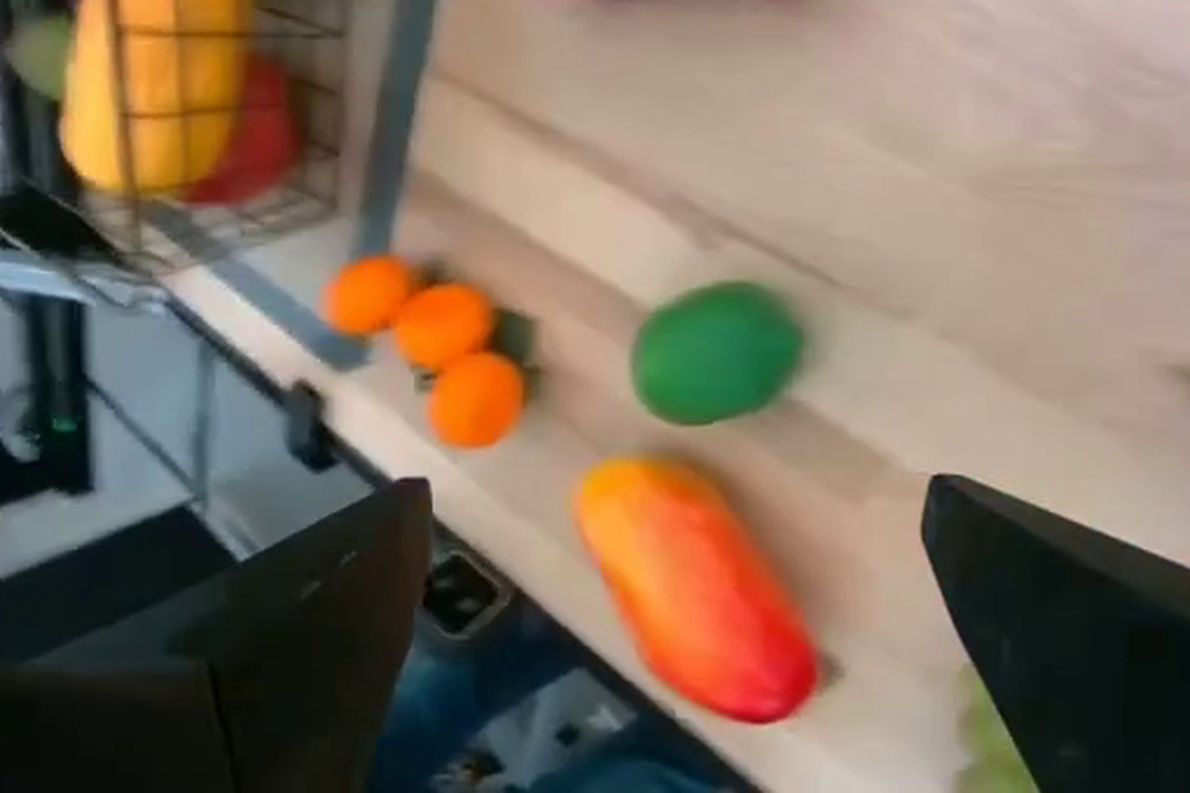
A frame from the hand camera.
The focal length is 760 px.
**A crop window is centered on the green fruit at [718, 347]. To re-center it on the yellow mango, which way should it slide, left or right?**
Left.

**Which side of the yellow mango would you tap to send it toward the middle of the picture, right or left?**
Left.

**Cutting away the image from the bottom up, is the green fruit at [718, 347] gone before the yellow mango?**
Yes.

